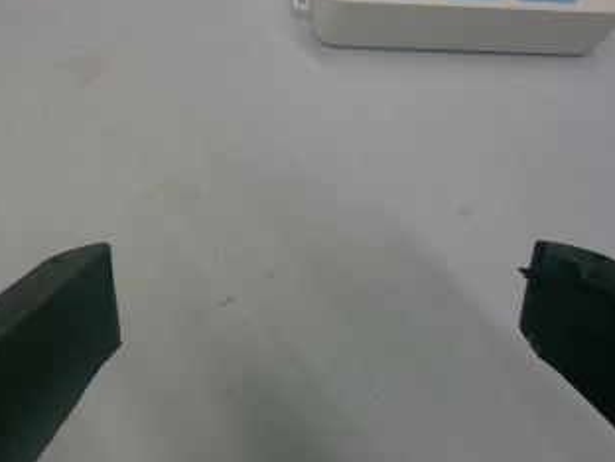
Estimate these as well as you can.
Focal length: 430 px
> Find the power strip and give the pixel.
column 466, row 18
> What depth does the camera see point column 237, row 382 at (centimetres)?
Approx. 14.8 cm.
